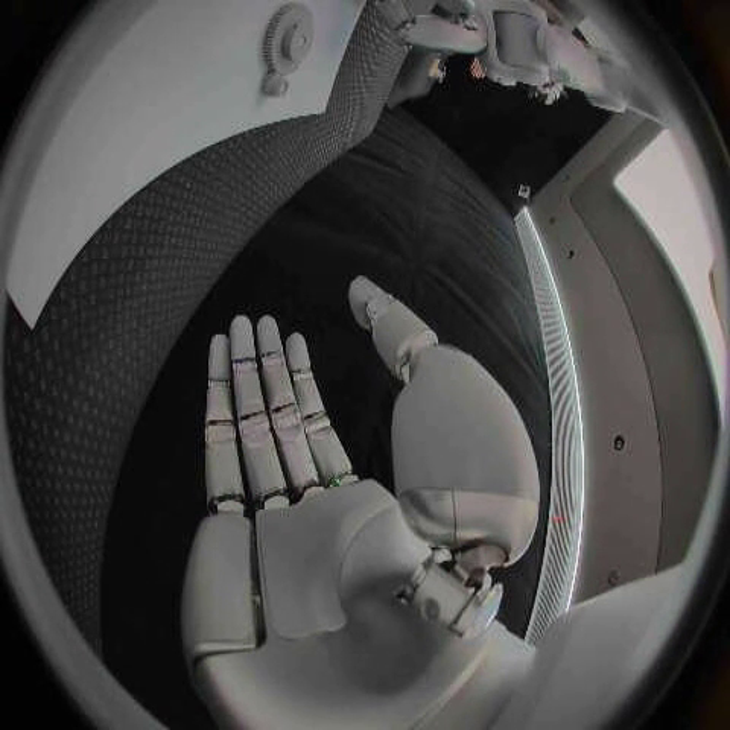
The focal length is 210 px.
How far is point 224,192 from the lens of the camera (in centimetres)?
15.1

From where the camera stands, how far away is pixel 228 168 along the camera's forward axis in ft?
0.448

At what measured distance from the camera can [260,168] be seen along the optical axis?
183mm

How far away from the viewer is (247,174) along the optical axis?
0.550 feet

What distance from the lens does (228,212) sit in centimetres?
17.5

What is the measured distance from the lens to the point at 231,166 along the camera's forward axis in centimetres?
13.9

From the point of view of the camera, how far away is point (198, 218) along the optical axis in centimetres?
13.5
